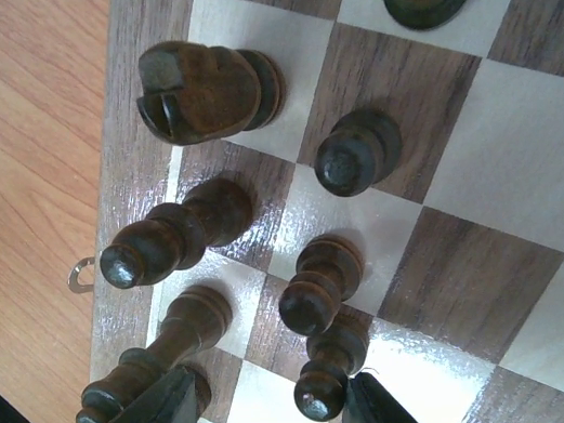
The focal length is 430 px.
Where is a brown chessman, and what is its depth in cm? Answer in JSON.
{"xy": [207, 93], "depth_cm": 6.9}
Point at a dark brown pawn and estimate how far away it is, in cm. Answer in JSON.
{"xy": [327, 279], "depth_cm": 8.6}
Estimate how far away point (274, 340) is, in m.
0.119
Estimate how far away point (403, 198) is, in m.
0.093
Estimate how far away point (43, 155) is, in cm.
15.6
